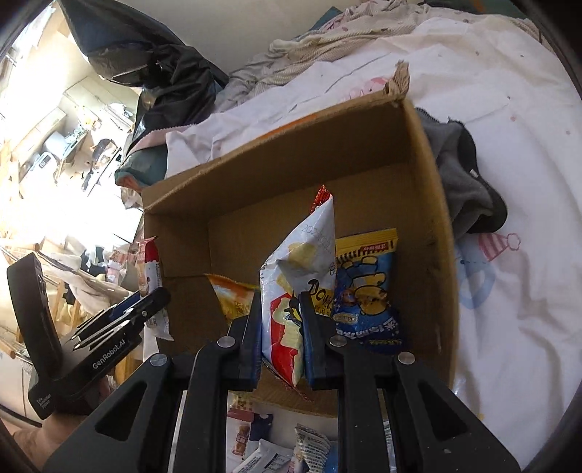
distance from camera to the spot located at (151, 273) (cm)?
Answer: 19.0 cm
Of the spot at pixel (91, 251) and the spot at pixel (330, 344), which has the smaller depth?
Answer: the spot at pixel (330, 344)
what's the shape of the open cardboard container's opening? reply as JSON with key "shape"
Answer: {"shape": "rectangular"}
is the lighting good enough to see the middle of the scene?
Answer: Yes, it's bright enough to see the middle of the scene clearly.
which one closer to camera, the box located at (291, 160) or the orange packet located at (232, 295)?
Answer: the box
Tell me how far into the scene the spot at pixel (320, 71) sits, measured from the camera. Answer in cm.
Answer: 52.5 cm
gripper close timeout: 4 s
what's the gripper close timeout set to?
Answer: 4 seconds
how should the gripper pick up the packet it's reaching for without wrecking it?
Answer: Pinch it gently and lift it straight up, since the wrapper looks thin and crinkly.
